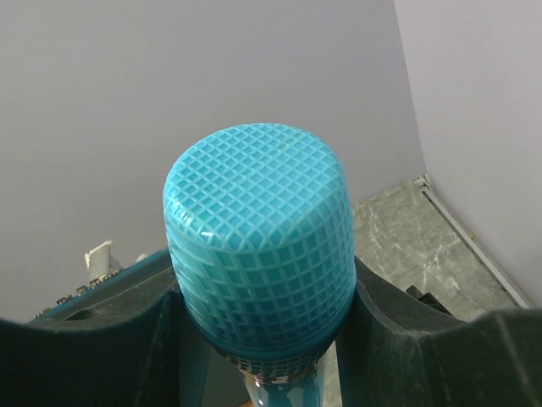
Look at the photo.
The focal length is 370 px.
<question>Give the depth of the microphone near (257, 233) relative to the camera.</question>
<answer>around 6.1 cm</answer>
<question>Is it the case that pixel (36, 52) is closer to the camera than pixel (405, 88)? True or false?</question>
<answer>true</answer>
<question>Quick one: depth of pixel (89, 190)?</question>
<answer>around 76.9 cm</answer>
